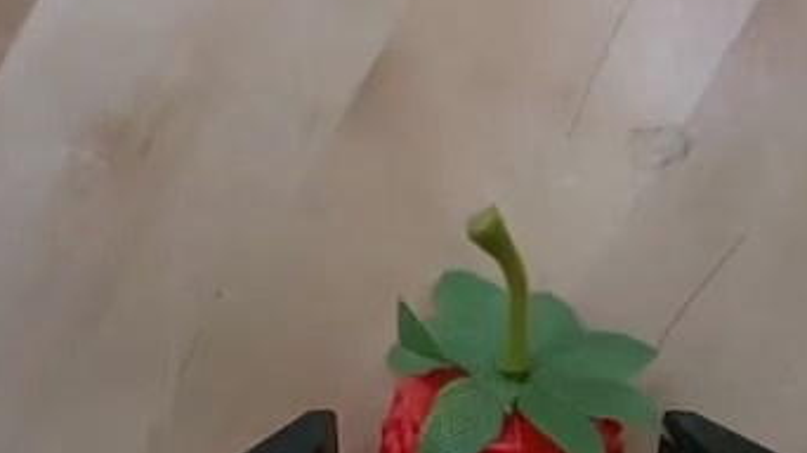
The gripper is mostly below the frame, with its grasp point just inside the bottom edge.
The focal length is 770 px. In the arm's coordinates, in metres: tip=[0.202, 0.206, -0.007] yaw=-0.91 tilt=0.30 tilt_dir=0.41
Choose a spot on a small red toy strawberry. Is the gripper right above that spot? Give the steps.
Small red toy strawberry: at (515, 404)
Spot straight below the gripper: (514, 451)
Gap right in the image ≈ -0.002 m
Gap up in the image ≈ 0.009 m
Image right, in the arm's axes = (cos(yaw), sin(yaw)) = (cos(-0.91), sin(-0.91)) = (0.614, -0.790)
Image up, in the arm's axes = (-sin(yaw), cos(yaw)) = (0.790, 0.614)
Move = gap right × image right + gap up × image up = -0.002 × (0.614, -0.790) + 0.009 × (0.790, 0.614) = (0.006, 0.007) m
New position = tip + move = (0.202, 0.206) + (0.006, 0.007) = (0.208, 0.213) m
Distance to move = √(0.006² + 0.007²) = 0.009 m
Lined up (within 0.02 m)? 0.009 < 0.02, so yes
